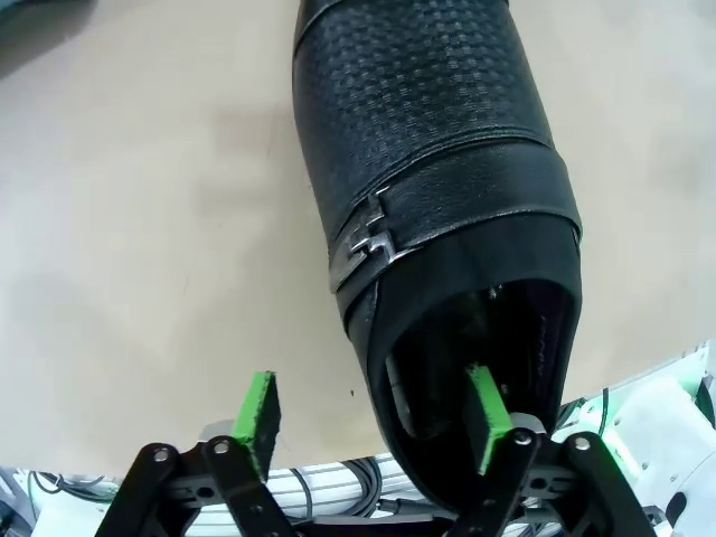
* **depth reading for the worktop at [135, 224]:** 18.0 cm
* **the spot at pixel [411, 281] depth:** 10.5 cm
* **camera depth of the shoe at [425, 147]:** 11.0 cm
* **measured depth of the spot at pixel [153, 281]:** 19.0 cm
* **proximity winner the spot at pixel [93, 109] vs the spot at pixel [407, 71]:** the spot at pixel [407, 71]
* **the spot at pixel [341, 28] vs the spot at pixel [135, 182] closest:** the spot at pixel [341, 28]
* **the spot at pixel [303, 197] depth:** 18.2 cm
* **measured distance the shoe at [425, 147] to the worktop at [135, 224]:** 14.8 cm
